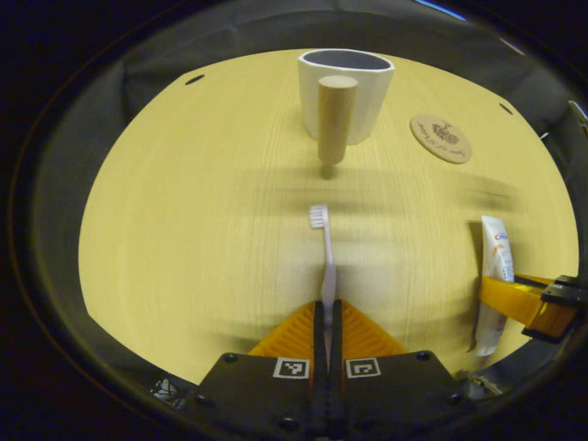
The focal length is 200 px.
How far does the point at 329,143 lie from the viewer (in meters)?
0.127

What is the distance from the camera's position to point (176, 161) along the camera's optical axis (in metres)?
0.221

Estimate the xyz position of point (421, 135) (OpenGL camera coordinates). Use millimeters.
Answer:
(158, 128, -190)

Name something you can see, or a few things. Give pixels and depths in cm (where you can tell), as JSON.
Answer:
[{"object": "coaster", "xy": [440, 138], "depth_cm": 18.6}, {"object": "wooden handle", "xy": [335, 119], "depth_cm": 10.5}, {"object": "tube", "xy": [494, 256]}, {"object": "white cup", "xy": [362, 93], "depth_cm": 12.2}, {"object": "pale toothbrush", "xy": [329, 282], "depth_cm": 14.4}, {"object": "light wooden tabletop", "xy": [187, 232], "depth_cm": 18.5}]

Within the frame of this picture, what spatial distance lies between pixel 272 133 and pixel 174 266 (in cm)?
20.2

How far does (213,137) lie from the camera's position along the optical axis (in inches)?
8.85

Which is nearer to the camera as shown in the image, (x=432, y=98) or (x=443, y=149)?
(x=443, y=149)

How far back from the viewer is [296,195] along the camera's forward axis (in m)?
0.184

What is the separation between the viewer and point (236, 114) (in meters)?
0.235

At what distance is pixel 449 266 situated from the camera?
0.143 metres

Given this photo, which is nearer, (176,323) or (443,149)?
(176,323)

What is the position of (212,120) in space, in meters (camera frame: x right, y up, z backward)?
(-0.126, 0.165, -0.238)

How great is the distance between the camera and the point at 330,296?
0.137m

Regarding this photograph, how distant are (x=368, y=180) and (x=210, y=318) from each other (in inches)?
8.60

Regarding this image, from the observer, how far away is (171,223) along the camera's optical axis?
192 mm

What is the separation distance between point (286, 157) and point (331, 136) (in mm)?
87

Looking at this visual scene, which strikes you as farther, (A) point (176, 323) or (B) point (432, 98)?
(B) point (432, 98)

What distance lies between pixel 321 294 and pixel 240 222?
104mm
